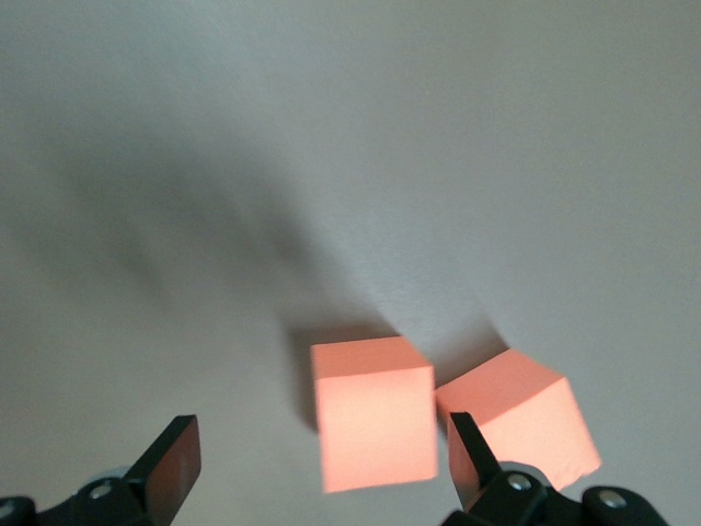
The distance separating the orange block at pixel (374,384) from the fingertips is 6.1 centimeters.
